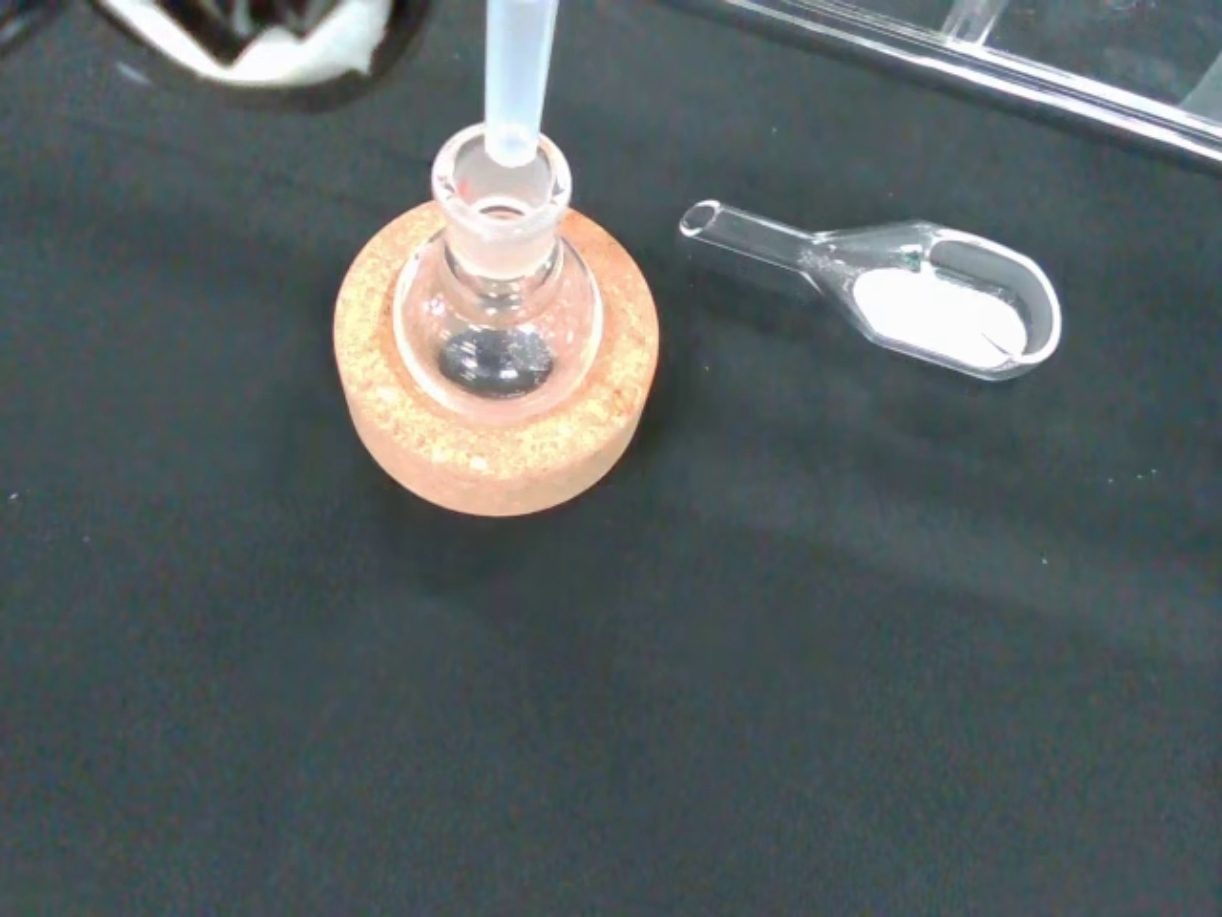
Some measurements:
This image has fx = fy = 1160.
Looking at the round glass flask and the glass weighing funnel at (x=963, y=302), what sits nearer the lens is the round glass flask.
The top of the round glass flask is 8.8 cm above the table.
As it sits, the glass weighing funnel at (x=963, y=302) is 2.4 cm tall.
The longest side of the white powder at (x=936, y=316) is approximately 5.0 cm.
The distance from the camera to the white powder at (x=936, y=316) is 32.7 cm.
